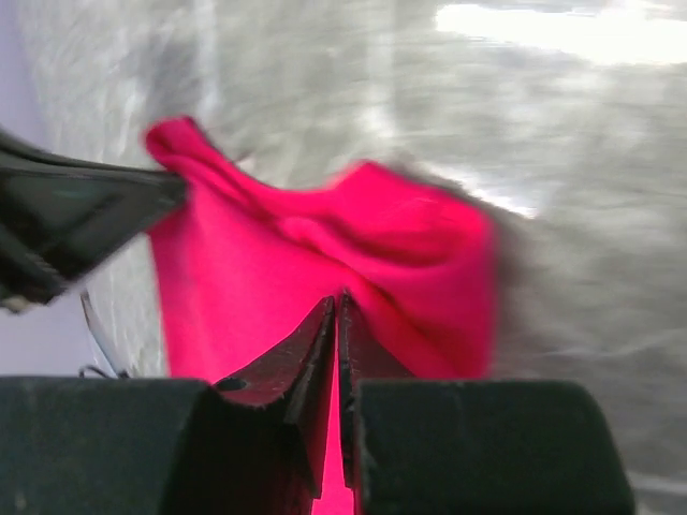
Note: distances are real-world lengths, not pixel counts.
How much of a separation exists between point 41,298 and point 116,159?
181 mm

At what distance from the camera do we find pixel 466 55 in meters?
0.107

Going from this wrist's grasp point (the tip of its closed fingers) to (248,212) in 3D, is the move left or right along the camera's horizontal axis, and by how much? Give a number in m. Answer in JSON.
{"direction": "left", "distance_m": 0.043}

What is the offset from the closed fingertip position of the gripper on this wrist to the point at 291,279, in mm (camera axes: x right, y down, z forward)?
(-20, -8, 26)

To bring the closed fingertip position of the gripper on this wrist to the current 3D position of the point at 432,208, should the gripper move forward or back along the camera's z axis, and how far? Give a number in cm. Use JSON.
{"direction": "back", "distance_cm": 2.6}

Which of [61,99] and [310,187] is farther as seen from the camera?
[61,99]

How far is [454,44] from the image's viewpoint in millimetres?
109

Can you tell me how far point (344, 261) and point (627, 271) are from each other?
3.33 inches

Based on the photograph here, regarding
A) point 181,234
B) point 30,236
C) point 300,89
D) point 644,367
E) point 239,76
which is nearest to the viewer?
point 644,367

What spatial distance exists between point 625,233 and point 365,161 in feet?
0.265

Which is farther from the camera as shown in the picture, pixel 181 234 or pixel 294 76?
pixel 181 234

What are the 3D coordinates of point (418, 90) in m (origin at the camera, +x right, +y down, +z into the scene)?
(0.019, -0.047, 0.120)

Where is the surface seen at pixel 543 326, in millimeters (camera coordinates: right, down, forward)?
(52, 19, 113)

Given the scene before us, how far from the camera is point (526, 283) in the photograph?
11.3 cm

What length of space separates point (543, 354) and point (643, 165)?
0.179 feet

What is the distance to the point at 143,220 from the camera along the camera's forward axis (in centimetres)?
23.2

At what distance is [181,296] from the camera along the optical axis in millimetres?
265

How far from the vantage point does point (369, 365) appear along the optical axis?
8.6 cm

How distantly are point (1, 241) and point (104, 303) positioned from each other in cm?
44.3

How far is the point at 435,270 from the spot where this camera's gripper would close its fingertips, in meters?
0.042

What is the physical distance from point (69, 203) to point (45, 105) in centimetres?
40.6

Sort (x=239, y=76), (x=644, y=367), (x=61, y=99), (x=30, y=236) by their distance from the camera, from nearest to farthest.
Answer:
(x=644, y=367) → (x=239, y=76) → (x=30, y=236) → (x=61, y=99)

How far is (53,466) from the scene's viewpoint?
3.0 centimetres

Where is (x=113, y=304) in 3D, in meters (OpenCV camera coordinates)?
(-0.316, 0.064, 0.552)

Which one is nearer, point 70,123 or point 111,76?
point 111,76

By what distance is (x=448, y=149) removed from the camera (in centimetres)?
11.9

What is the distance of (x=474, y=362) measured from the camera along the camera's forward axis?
0.414 feet
